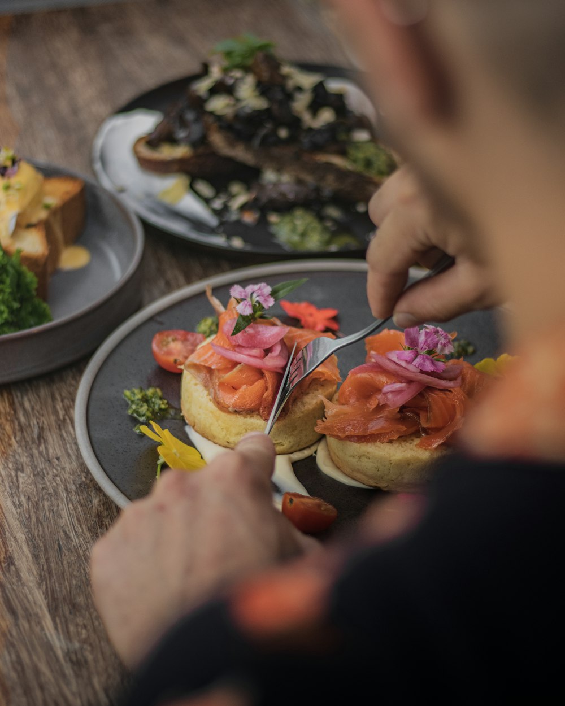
**Question:** Can you estimate how wide the pink flower garnish at column 425, row 348 actually is?
1. 2.3 in
2. 1.2 in
3. 8.3 in
4. 4.4 in
**Answer:** 2

**Question:** between the bread slice with sauce at column 298, row 164 and the dark ceramic plate at column 185, row 310 which is further from camera
1. the dark ceramic plate
2. the bread slice with sauce
**Answer:** 2

**Question:** How long is the halved cherry tomato at column 308, row 513 in reality?
1. 1.1 in
2. 0.5 in
**Answer:** 1

**Question:** From where this photo was taken, how far away is the halved cherry tomato at column 308, row 513?
1. 12.5 in
2. 22.6 in
**Answer:** 2

